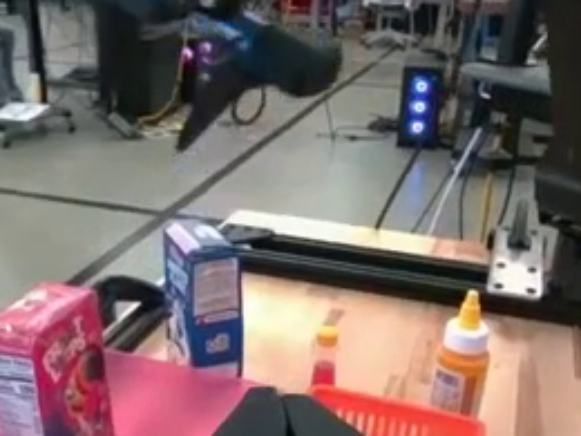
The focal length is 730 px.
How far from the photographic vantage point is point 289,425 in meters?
0.091

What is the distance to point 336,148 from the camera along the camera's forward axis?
440.8cm

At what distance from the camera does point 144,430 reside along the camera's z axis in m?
0.513

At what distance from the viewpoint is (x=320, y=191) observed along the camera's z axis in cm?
368.4

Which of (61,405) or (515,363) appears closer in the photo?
(61,405)

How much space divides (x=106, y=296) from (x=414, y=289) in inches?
12.09

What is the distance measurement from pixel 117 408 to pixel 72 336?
0.130 m

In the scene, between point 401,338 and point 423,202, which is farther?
point 423,202

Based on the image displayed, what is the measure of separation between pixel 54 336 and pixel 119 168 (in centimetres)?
360.1

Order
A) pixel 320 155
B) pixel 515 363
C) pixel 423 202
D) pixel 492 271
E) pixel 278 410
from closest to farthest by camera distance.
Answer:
pixel 278 410, pixel 515 363, pixel 492 271, pixel 423 202, pixel 320 155

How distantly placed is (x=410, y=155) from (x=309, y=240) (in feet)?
11.691

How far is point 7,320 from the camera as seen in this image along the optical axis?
403mm

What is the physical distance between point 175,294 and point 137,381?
7.7 centimetres

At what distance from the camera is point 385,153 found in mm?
4385

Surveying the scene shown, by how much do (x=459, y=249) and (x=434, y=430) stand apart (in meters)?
0.407

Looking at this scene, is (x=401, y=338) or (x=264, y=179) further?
(x=264, y=179)

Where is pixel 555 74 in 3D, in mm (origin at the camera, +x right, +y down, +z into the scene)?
(213, -114, 628)

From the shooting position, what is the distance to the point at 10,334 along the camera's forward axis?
39.4cm

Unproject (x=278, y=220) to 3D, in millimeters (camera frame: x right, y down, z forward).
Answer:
(-18, 4, 916)

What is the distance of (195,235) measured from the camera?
21.48 inches

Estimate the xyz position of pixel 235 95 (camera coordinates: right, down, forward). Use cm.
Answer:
(-3.3, -7.1, 43.5)

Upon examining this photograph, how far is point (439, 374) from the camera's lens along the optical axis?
50.0 centimetres

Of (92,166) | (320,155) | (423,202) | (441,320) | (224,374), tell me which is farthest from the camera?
(320,155)
